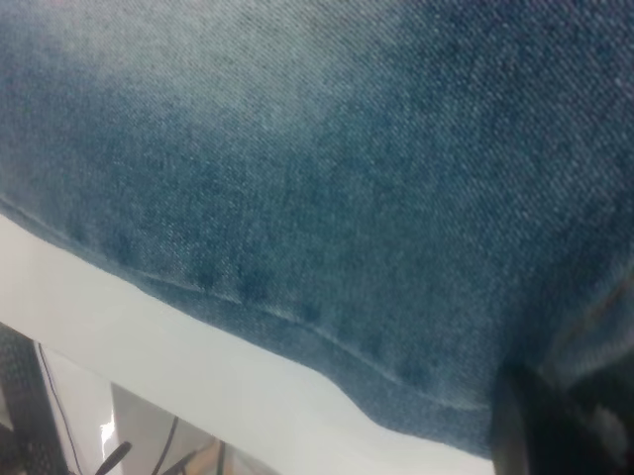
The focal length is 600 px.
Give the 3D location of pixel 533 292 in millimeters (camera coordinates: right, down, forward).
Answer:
(41, 9, 111)

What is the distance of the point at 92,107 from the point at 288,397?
0.100 metres

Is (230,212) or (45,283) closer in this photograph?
(230,212)

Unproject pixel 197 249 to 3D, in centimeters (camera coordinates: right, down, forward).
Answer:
(-3.0, 0.2, 15.7)

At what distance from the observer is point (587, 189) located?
101 millimetres

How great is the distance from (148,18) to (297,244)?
65 millimetres

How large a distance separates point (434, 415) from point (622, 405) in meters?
0.042

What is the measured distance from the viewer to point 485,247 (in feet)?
0.368

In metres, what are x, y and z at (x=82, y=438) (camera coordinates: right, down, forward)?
(-0.376, 0.323, 0.999)

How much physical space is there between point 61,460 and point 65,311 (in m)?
0.953

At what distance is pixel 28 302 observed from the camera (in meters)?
0.254

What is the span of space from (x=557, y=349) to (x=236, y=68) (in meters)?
0.088

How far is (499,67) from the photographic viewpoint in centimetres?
10.2

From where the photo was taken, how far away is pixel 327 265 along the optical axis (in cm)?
13.8

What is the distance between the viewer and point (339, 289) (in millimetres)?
138

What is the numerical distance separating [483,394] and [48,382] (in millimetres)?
1014

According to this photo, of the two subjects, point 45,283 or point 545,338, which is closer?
point 545,338

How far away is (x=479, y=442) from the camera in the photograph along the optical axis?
0.135 m

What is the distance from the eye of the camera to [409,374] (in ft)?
0.437

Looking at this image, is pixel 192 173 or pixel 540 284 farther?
pixel 192 173

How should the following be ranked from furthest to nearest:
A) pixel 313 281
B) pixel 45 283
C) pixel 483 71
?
pixel 45 283 > pixel 313 281 > pixel 483 71

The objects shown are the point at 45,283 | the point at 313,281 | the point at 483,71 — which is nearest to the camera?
the point at 483,71

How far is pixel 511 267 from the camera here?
111 millimetres
